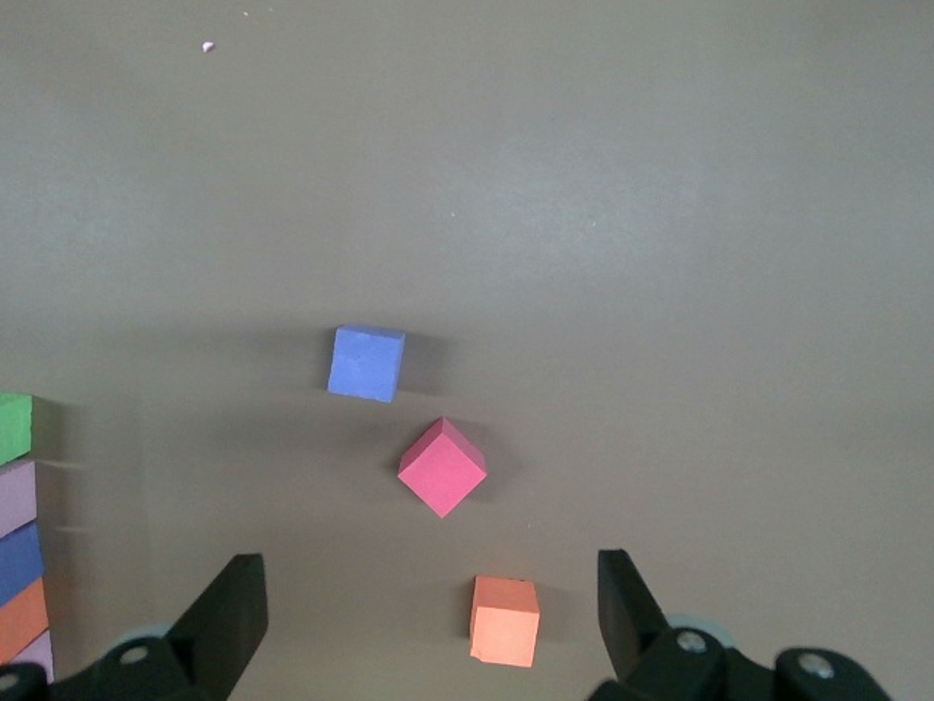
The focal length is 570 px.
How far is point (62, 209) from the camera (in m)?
0.535
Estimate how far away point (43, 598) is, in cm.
59.2
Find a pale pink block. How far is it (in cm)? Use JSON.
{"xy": [18, 478], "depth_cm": 55.0}
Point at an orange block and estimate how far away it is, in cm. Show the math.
Pixel: (504, 617)
Edges: (472, 618), (538, 625)
Apparent size = √((538 - 472)² + (625 - 618)²) = 66 px
Real size ≈ 6.4 cm
Distance = focal length × real size / apparent size = 570 × 6.4 / 66 = 55.3 cm
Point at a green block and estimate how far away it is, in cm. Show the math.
Pixel: (15, 405)
Edges: (16, 395), (16, 459)
Apparent size = 459 - 395 = 64 px
Real size ≈ 6.4 cm
Distance = focal length × real size / apparent size = 570 × 6.4 / 64 = 57.0 cm
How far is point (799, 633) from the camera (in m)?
0.617
